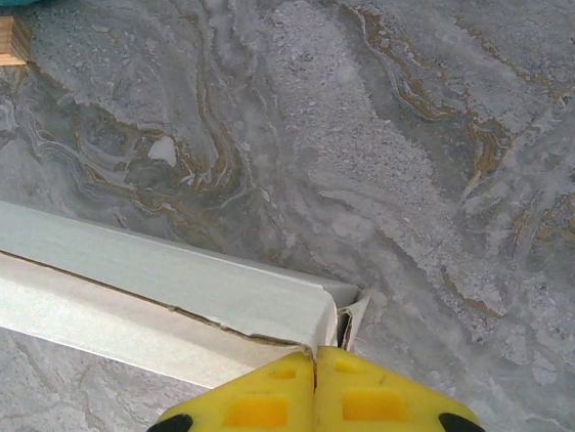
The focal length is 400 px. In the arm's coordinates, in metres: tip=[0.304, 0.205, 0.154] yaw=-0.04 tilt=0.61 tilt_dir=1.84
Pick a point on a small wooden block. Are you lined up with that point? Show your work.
Small wooden block: pixel (5, 35)
Where the gripper would land if lowered straight down: (364, 313)
Error right in the picture: about -0.243 m
Error up in the picture: about 0.192 m
Picture right, in the arm's axes = (cos(yaw), sin(yaw)) = (cos(-0.04), sin(-0.04)) = (0.999, -0.040)
Picture up, in the arm's axes = (-sin(yaw), cos(yaw)) = (0.040, 0.999)
Move = error right * picture right + error up * picture up = -0.243 * (0.999, -0.040) + 0.192 * (0.040, 0.999) = (-0.235, 0.202) m
Goal = tip + move = (0.304, 0.205) + (-0.235, 0.202) = (0.069, 0.407) m
Length of the move = sqrt((-0.235)^2 + 0.202^2) = 0.310 m
Lined up (within 0.02 m)? 0.310 >= 0.02, so no
